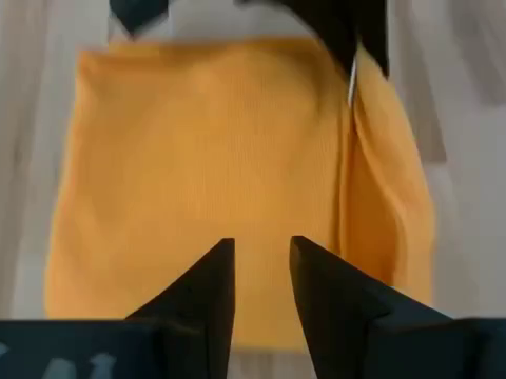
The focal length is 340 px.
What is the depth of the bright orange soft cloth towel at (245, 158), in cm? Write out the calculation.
Actual span ≈ 15.6 cm
Edges: (234, 343), (252, 41)
Span in pixels = √((252 − 234)² + (343 − 41)²) = 303 px
Depth = focal length × actual span ÷ span in pixels = 340 × 15.6 ÷ 303 = 17.5 cm
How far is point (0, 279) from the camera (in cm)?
17.9
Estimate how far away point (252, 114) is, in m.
0.18
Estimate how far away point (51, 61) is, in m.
0.21
